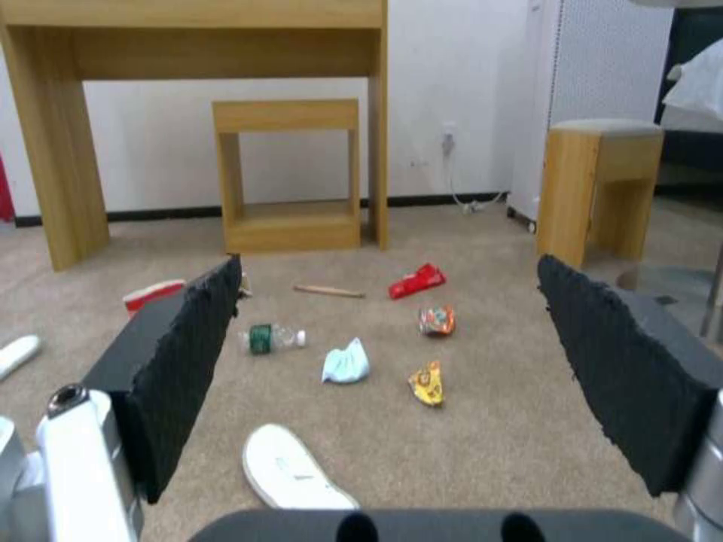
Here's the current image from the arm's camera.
The depth of point (x=424, y=103) is 7.0 feet.
The image puts point (x=459, y=87) at a depth of 7.0 feet.
Along the camera's viewing axis, point (x=461, y=53) is 6.9 feet out.
The z-distance from the camera to point (x=41, y=205) is 4.6 feet.
Relative to the camera, point (x=641, y=208) sits at a depth of 4.7 feet.
Seen from the camera, point (x=46, y=39) lies at a depth of 4.7 feet.
The image puts point (x=705, y=283) at a depth of 4.2 feet.
